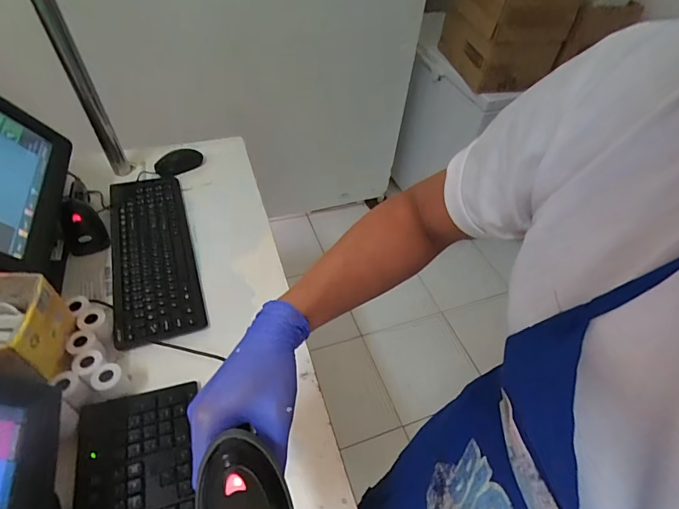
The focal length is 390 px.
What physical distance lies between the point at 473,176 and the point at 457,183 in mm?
21

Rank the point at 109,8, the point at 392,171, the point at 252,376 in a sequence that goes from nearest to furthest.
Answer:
1. the point at 252,376
2. the point at 109,8
3. the point at 392,171

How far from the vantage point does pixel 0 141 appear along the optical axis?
610 mm

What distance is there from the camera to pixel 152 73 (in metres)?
0.843

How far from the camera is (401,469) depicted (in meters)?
0.570

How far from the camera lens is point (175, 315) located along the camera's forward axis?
63.2 centimetres

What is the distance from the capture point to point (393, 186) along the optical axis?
218.1cm

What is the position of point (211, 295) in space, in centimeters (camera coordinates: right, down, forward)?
(-21.7, 6.9, 66.7)

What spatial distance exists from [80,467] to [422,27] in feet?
5.817

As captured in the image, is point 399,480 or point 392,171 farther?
point 392,171

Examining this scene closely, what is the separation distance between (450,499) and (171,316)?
1.562 ft

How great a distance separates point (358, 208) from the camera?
211.1cm

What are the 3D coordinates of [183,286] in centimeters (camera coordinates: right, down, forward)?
(-26.4, 5.4, 66.4)

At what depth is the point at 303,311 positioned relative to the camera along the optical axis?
0.376 meters

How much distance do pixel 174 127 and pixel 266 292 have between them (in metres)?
0.628

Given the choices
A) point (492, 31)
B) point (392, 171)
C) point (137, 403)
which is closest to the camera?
point (137, 403)

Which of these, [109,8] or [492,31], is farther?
[492,31]

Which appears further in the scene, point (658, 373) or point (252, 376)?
point (252, 376)

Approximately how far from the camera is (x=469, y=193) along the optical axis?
35.2cm

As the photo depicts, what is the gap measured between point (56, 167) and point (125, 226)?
0.552 feet

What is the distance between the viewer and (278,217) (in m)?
1.900

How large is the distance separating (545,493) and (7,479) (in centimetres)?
46.1

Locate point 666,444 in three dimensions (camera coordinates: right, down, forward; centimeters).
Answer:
(17.2, 10.0, 20.7)
